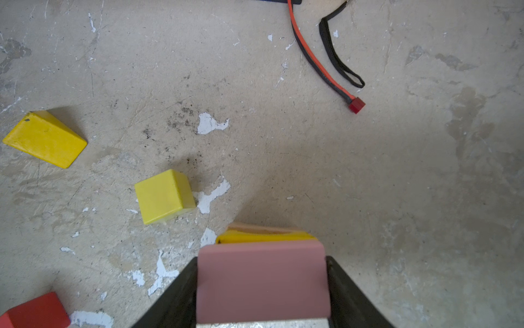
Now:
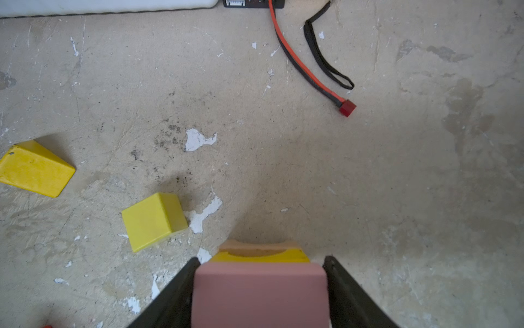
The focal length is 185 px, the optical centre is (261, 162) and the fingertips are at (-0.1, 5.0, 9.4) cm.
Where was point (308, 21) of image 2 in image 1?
[324, 19]
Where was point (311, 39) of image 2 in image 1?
[326, 36]
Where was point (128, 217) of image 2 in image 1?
[141, 190]
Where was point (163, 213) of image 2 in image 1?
[175, 188]
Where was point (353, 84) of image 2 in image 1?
[364, 83]
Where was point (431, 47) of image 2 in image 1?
[439, 55]
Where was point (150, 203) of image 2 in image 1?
[163, 178]
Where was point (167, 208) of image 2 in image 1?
[179, 185]
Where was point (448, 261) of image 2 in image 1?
[442, 257]
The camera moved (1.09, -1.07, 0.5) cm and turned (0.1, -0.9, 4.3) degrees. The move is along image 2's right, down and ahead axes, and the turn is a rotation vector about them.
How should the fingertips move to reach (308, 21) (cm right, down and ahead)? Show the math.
In image 1: (324, 19)
Lens distortion: small
Without the rotation = (324, 19) rotated by (-0.1, 0.9, -4.3) degrees = (316, 14)
Disparity in x = 316 − 308 = 8 px, too small to triangulate
Estimated depth ≈ 19.1 cm
Right of the camera ≈ 4.9 cm
Down from the camera ≈ -13.7 cm
Offset = (right, down, depth) − fingertips = (4.9, -13.7, 19.1) − (-0.1, 5.0, 9.4) = (5.0, -18.7, 9.7) cm
Would the fingertips close on that exact spot? no
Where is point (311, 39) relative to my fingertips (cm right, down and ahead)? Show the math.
In image 1: (326, 36)
Lens distortion: small
Without the rotation = (326, 36) rotated by (-0.1, 0.9, -4.3) degrees = (320, 31)
Disparity in x = 320 − 311 = 9 px, too small to triangulate
Estimated depth ≈ 18.7 cm
Right of the camera ≈ 5.1 cm
Down from the camera ≈ -11.7 cm
Offset = (right, down, depth) − fingertips = (5.1, -11.7, 18.7) − (-0.1, 5.0, 9.4) = (5.2, -16.7, 9.3) cm
Would the fingertips close on that exact spot? no
